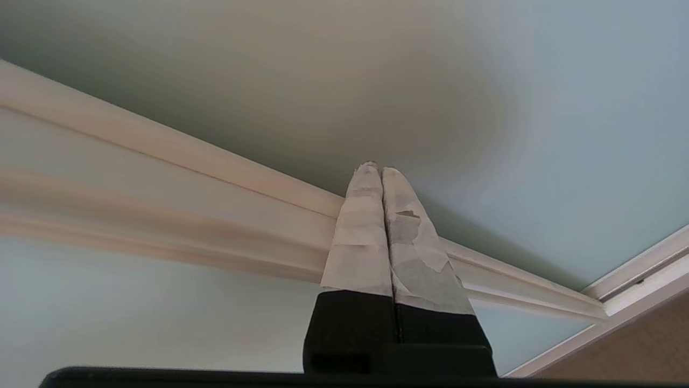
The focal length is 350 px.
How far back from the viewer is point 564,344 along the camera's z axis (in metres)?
0.557

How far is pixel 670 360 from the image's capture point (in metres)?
0.504

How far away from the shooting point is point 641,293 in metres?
0.479

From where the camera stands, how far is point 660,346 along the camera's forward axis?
0.514m

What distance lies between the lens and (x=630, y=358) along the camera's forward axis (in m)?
0.531

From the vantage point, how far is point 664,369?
19.88 inches

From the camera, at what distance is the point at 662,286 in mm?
468

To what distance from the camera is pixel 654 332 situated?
52.1 cm

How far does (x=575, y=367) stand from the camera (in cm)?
56.6
